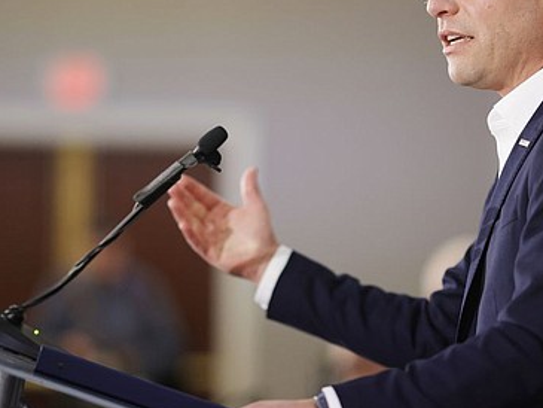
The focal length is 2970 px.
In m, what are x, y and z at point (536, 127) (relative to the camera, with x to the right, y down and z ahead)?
(0.32, -0.09, 3.63)

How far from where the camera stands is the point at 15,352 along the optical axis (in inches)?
127

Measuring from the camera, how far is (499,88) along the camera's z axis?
3.84 meters

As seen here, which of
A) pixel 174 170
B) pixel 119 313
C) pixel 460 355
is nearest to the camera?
pixel 460 355

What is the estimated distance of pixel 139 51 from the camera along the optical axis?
18.0m

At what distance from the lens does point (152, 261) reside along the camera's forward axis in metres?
18.2

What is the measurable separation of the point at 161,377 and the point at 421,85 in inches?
107

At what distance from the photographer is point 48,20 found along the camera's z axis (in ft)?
58.6

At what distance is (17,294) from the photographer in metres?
18.2

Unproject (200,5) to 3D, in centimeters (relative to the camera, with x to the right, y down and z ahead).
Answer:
(-43, -120, 1803)

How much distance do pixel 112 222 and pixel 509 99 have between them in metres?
14.0

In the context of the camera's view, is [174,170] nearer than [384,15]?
Yes

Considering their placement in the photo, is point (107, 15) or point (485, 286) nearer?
point (485, 286)

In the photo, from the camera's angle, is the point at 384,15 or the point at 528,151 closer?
the point at 528,151

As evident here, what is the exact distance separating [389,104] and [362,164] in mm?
413

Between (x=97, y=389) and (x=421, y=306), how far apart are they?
3.87 feet

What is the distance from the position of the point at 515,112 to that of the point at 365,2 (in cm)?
1441

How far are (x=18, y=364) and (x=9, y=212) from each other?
1507cm

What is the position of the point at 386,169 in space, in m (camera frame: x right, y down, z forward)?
(0.70, -0.21, 18.08)

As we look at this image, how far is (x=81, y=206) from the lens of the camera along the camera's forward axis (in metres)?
18.2

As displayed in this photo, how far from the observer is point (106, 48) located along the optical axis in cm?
1796

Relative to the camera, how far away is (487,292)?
3552 millimetres

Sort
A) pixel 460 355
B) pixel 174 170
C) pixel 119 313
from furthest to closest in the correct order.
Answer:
pixel 119 313, pixel 174 170, pixel 460 355
